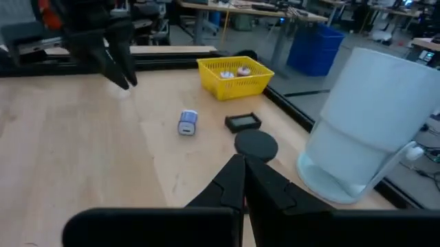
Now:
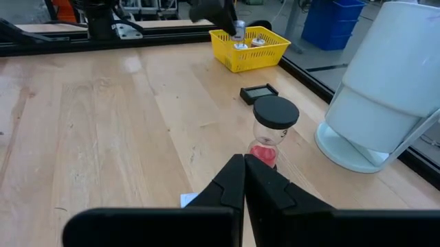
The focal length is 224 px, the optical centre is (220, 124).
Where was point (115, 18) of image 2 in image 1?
[105, 42]
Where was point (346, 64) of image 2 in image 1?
[328, 92]
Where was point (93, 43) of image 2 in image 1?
[81, 67]
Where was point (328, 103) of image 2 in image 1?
[308, 132]
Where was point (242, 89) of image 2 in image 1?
[227, 117]
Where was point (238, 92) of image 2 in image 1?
[223, 120]
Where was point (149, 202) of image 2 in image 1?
hidden
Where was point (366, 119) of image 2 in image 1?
[342, 152]
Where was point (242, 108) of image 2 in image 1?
[226, 136]
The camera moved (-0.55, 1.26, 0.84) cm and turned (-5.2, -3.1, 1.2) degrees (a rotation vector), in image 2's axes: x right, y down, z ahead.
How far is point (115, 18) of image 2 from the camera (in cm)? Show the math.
In image 1: (105, 42)
Lens distortion: small
With the camera's turn undone = (105, 42) rotated by (5.2, 3.1, -1.2) degrees = (114, 23)
Shift in y = 23 - 18 = 5 px, too small to triangulate
Estimated depth: about 50.7 cm
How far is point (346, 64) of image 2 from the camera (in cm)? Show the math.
In image 1: (328, 92)
Lens distortion: small
With the camera's turn undone = (328, 92) rotated by (5.2, 3.1, -1.2) degrees = (345, 67)
Shift in y = 67 - 64 = 3 px, too small to triangulate
Estimated depth: about 256.1 cm
